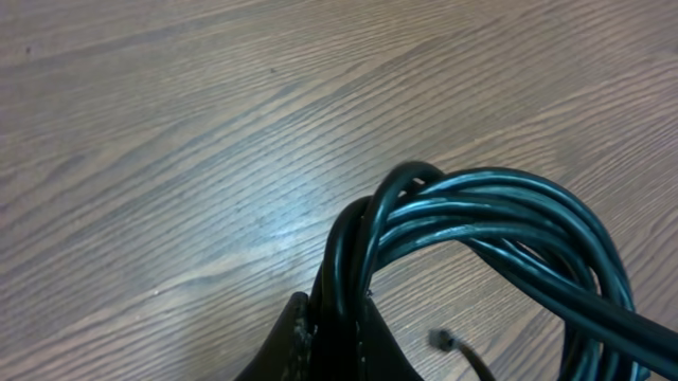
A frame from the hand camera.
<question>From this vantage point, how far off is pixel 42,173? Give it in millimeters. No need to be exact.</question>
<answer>256 millimetres</answer>
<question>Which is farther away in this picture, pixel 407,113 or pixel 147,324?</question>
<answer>pixel 407,113</answer>
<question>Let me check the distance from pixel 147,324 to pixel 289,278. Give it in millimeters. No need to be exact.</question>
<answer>105 millimetres</answer>
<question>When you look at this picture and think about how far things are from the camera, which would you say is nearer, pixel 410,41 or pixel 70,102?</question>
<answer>pixel 70,102</answer>
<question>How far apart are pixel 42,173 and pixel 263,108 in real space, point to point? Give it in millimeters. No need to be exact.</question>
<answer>174 millimetres</answer>
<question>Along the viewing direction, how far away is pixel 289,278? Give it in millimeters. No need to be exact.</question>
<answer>273 millimetres</answer>
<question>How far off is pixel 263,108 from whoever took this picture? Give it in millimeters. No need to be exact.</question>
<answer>308 millimetres</answer>
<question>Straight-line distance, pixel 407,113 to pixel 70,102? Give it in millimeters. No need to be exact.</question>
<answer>290 millimetres</answer>
